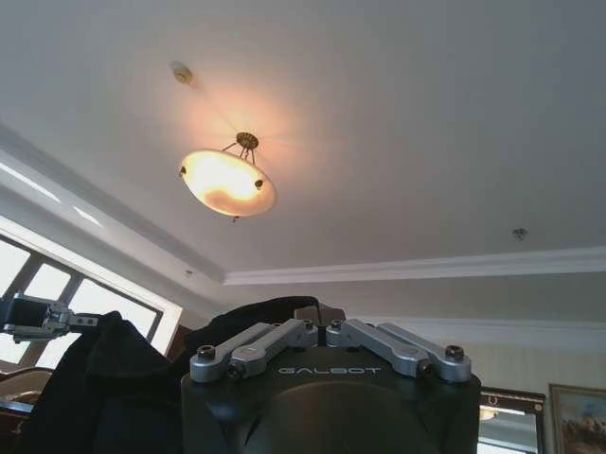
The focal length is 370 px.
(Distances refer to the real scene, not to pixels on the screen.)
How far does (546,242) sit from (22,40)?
3.354 meters

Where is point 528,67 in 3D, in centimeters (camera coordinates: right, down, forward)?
(92.2, -64.9, 147.2)

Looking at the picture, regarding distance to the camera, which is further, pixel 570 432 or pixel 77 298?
pixel 77 298

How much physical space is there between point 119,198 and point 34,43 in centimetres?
159.7

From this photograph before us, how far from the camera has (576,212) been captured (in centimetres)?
210.9

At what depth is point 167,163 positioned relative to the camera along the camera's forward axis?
272.0 cm

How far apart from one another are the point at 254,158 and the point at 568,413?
118.67 inches

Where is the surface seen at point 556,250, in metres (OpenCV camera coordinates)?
(1.729, 0.141, 2.468)

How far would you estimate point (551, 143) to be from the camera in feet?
5.740

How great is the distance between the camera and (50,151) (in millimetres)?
2981

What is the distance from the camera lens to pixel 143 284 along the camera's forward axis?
4687mm

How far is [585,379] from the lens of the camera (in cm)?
285.0

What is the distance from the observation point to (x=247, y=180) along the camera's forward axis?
193.7cm

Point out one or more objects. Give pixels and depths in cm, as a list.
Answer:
- lit ceiling lamp (228,183): 197.3 cm

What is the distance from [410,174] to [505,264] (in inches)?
43.98

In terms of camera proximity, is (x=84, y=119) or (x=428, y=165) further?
(x=84, y=119)

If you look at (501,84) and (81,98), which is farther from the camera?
(81,98)

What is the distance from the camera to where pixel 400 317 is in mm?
3939
